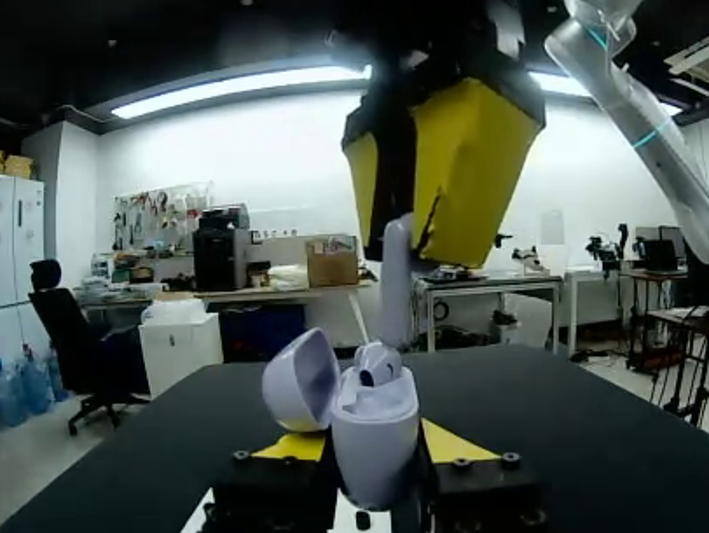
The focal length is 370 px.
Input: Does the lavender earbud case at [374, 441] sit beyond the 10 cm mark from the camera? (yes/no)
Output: No
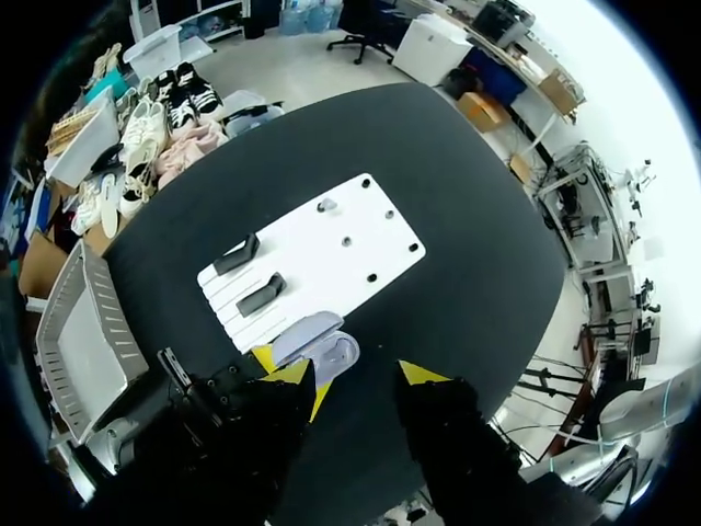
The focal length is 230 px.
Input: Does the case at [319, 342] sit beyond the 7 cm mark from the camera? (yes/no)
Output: Yes
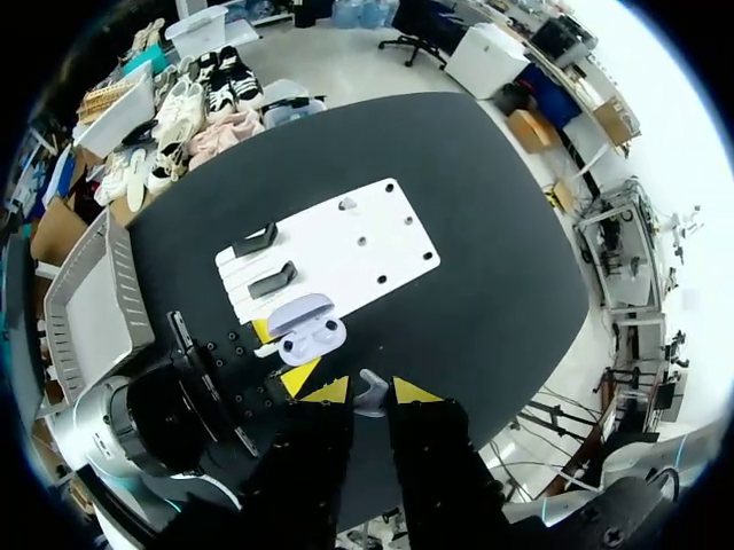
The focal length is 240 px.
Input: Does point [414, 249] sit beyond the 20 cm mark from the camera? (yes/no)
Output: Yes
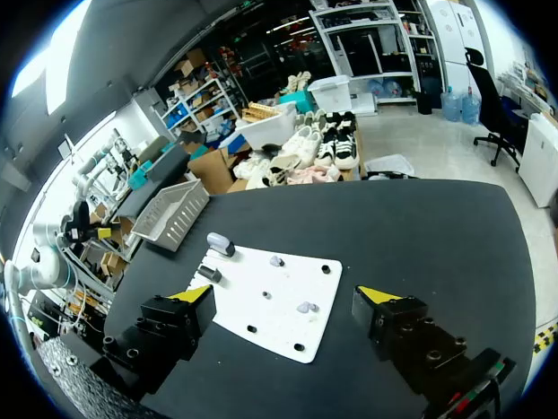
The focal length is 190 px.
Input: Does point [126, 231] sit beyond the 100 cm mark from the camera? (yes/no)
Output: Yes
